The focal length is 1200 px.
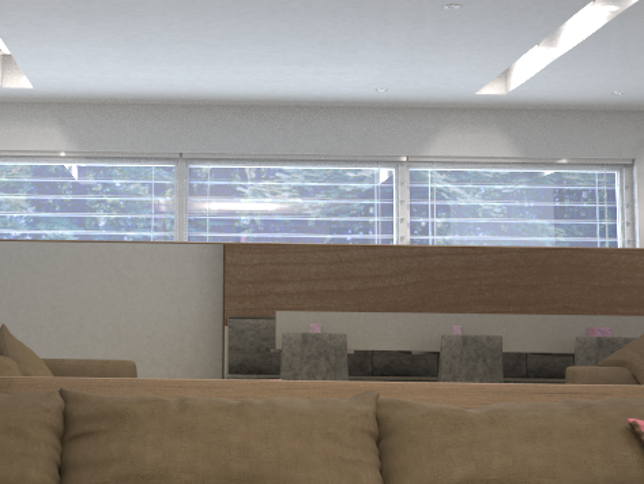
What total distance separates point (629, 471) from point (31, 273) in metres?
1.38

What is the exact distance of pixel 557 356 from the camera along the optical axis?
293cm

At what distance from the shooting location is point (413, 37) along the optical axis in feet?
23.6

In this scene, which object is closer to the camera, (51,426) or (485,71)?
(51,426)

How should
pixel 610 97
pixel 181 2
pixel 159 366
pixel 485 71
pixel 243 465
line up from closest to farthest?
pixel 243 465 < pixel 159 366 < pixel 181 2 < pixel 485 71 < pixel 610 97

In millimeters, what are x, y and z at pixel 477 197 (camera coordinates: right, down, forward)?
(1218, -363, 9729)

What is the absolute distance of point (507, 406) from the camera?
2662mm

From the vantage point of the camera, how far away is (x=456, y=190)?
31.9 feet

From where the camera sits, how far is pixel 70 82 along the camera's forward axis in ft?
27.7

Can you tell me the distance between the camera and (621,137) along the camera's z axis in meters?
9.71

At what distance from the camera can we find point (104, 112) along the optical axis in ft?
30.5

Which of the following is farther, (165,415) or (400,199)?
(400,199)

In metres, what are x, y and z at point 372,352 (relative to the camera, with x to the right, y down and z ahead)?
(0.12, 0.26, 2.89)

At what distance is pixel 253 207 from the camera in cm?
953

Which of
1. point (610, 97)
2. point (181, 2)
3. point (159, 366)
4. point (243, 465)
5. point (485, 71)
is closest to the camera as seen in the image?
point (243, 465)

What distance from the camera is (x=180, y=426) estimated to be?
2.53 m

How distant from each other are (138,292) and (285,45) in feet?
15.5

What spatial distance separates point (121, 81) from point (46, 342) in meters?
5.83

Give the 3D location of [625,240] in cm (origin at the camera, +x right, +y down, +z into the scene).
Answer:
(236, -2, 978)

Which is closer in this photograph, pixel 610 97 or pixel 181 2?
pixel 181 2

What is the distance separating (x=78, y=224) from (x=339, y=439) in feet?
23.3

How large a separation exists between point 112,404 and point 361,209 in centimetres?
713

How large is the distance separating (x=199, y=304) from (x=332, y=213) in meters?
6.77
